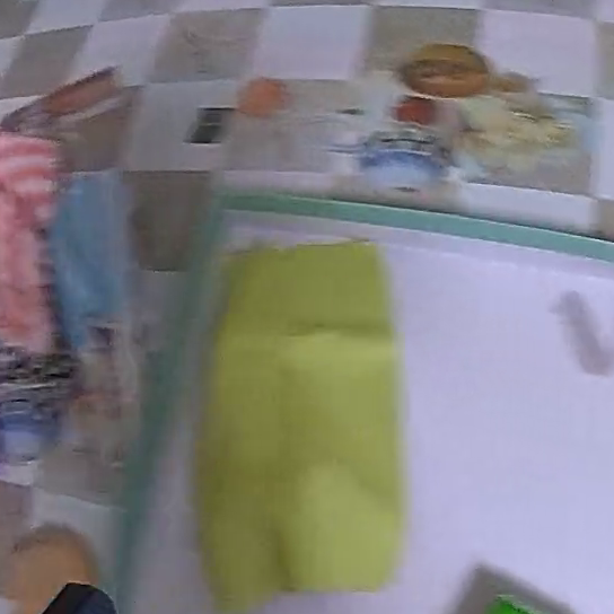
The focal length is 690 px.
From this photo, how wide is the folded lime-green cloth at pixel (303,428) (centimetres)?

9 cm

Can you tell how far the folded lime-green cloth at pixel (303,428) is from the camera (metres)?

0.29 m

